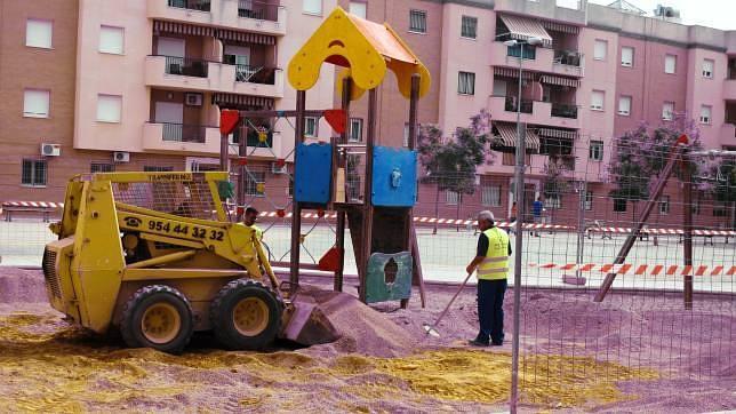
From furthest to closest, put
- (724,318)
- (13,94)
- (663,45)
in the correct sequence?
(663,45) > (13,94) > (724,318)

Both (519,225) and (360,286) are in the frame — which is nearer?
(519,225)

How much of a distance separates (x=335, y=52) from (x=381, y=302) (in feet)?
11.7

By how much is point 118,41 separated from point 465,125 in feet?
60.7

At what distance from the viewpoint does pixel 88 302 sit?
10016 millimetres

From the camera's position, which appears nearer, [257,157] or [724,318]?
[724,318]

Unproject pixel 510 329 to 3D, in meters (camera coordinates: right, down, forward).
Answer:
(1.99, 1.71, 13.94)

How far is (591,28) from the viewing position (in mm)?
56688

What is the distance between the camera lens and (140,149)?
43125 millimetres

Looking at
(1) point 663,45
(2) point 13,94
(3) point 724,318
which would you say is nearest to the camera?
(3) point 724,318

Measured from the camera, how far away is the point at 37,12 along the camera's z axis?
40656mm

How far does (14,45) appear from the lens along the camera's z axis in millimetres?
40250

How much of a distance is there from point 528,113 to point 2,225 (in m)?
36.3

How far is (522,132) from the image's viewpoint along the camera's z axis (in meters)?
6.90

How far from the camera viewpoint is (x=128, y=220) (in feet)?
34.4

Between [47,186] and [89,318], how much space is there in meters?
15.8

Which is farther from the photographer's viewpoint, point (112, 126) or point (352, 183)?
point (112, 126)

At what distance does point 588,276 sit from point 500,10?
34.0m

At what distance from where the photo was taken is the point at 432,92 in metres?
51.4

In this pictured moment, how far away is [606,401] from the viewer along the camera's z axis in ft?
28.4

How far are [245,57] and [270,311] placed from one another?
36528mm

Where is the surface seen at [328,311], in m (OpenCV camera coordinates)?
(-0.46, 1.22, 11.67)

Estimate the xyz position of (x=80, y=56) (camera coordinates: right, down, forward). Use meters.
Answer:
(-11.99, -6.27, 41.66)
